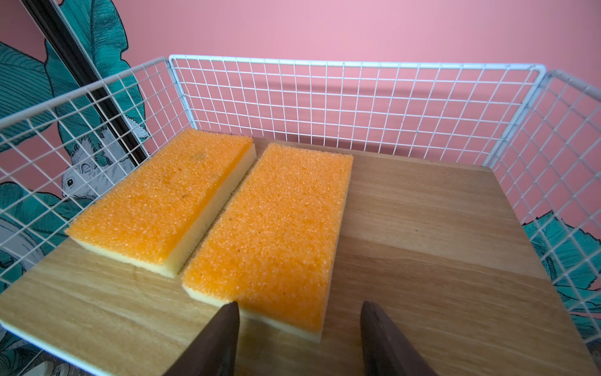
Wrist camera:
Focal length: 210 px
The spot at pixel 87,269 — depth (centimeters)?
Roughly 13 centimeters from the viewpoint.

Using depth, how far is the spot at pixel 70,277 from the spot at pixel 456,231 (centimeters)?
Somewhere around 24 centimeters.

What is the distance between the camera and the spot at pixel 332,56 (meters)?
Estimated at 0.31 meters.

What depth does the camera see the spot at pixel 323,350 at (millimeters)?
I'd estimate 94 millimeters.

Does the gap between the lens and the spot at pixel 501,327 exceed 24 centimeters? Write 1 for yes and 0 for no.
0

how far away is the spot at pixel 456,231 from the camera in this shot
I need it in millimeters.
Estimated at 134 millimeters.

